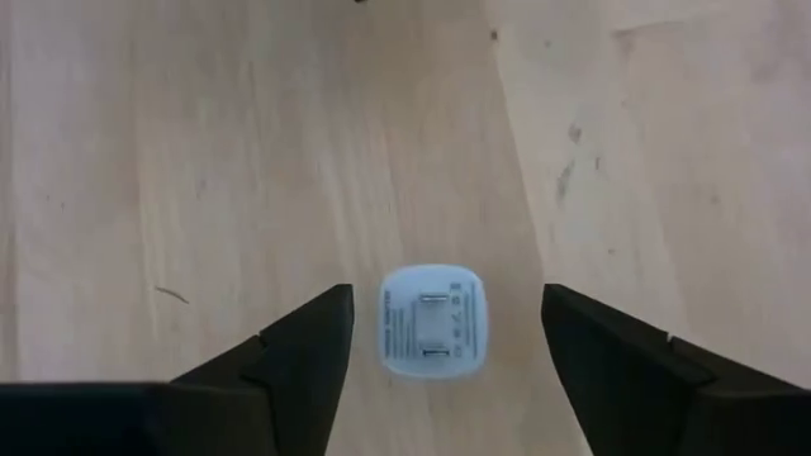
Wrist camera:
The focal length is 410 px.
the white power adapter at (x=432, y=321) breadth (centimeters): 3
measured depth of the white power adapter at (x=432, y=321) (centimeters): 11
